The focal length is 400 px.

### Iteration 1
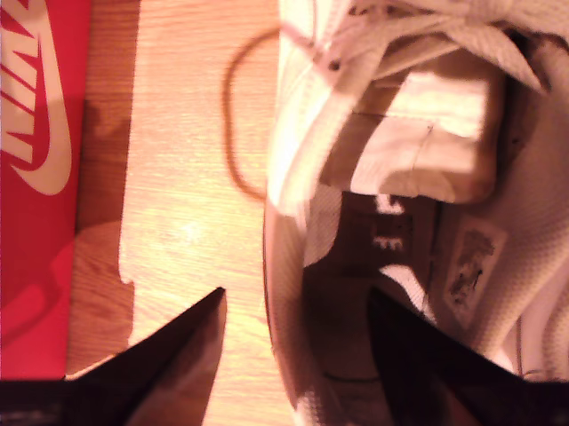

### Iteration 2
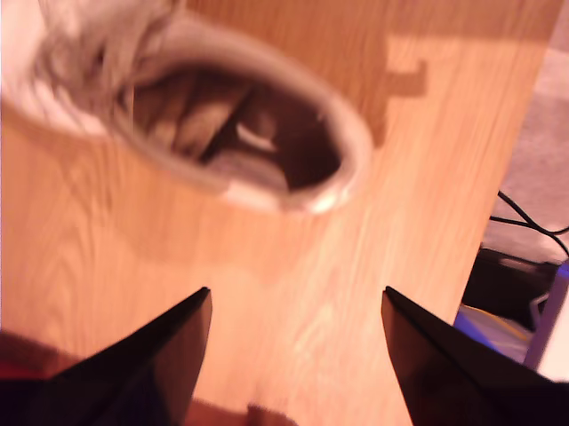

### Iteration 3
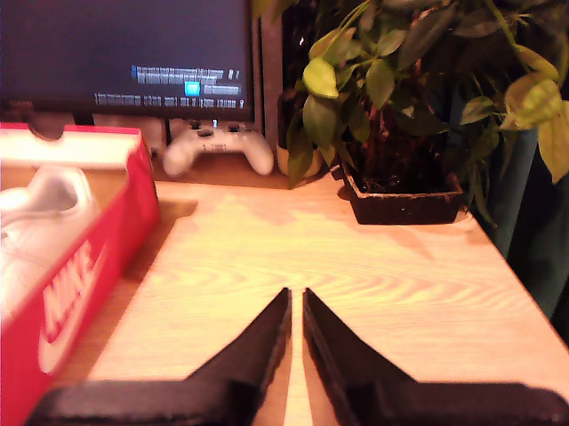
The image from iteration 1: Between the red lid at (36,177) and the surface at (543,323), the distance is 19.3 centimetres.
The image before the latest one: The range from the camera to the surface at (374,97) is 27.6 centimetres.
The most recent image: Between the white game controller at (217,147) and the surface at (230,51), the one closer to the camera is the surface at (230,51).
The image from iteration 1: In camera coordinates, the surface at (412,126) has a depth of 12.9 centimetres.
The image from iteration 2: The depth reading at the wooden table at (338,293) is 29.5 centimetres.
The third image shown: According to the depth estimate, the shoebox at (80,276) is 31.9 centimetres from the camera.
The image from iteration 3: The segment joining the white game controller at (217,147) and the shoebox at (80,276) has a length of 31.1 centimetres.
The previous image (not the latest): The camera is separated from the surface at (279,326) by 30.1 centimetres.
